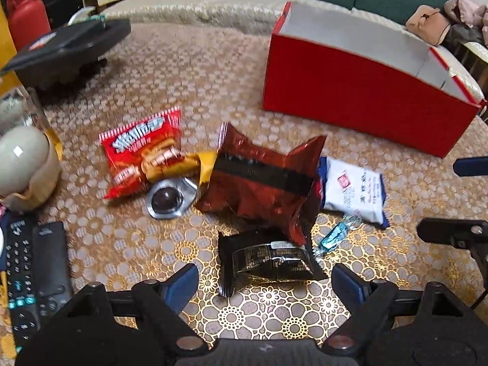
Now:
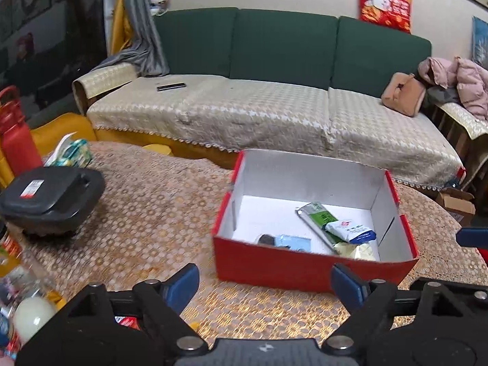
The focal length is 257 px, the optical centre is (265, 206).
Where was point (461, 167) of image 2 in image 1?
[482, 99]
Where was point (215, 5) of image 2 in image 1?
out of view
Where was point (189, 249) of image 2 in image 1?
[224, 85]
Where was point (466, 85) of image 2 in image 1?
out of view
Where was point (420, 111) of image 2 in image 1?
[442, 44]
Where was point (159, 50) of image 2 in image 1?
out of view
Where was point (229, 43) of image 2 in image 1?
out of view
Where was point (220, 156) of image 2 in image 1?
hidden
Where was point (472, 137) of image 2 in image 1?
out of view
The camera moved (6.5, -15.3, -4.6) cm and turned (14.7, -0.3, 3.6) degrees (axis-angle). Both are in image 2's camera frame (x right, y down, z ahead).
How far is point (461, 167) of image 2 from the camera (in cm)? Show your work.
Same point in image 1: (482, 99)
Lens distortion: too large to triangulate
Depth ≈ 89.3 cm
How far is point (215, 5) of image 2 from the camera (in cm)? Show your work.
Same point in image 1: out of view, so can't triangulate
Depth ≈ 132.0 cm
